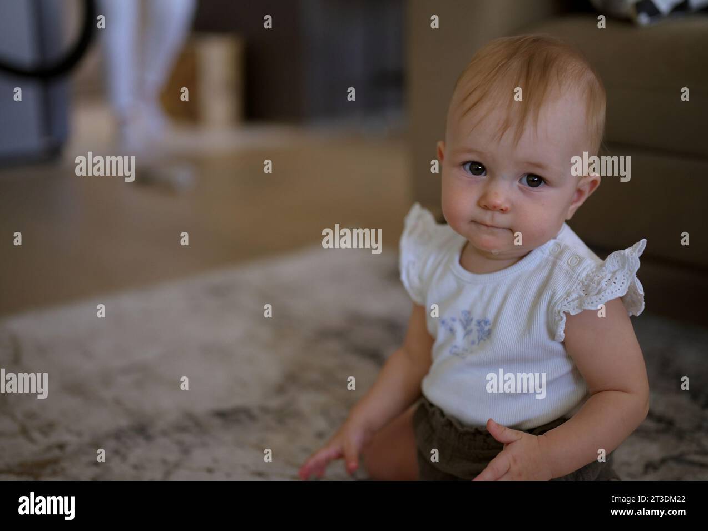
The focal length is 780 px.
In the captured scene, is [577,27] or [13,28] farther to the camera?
[13,28]

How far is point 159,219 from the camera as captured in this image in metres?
2.12

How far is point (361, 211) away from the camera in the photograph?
2197mm

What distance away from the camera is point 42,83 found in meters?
2.67

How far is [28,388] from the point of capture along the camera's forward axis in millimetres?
1130

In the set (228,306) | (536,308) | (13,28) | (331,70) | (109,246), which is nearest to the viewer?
(536,308)

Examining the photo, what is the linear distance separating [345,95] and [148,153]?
1.20 meters

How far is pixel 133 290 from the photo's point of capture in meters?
1.56

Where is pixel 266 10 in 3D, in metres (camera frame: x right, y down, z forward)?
(-0.41, -1.19, 3.66)

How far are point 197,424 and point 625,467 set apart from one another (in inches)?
21.2

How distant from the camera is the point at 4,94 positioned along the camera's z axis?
8.51 ft

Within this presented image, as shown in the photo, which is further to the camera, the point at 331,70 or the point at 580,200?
the point at 331,70

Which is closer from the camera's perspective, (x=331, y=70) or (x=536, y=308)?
(x=536, y=308)

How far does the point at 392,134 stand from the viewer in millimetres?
3528

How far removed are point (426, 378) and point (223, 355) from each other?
0.51m

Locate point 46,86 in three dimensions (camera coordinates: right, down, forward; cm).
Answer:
(-108, -63, 274)

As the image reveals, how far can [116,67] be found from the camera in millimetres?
2726

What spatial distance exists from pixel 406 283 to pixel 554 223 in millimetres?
198

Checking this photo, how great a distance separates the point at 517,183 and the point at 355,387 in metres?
0.52

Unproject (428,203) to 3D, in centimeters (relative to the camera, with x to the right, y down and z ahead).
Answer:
(15, -12, 155)

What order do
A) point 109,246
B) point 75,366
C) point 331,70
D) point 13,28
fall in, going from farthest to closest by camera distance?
point 331,70
point 13,28
point 109,246
point 75,366

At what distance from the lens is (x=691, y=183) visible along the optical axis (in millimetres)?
1161

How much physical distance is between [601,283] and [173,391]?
2.19ft
